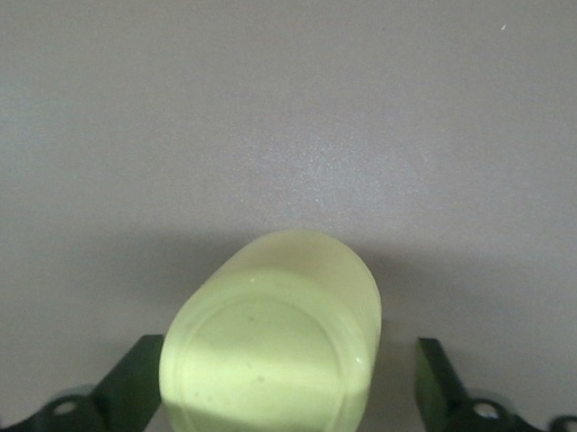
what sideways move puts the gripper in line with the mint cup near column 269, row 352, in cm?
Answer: Left by 0.3 cm.
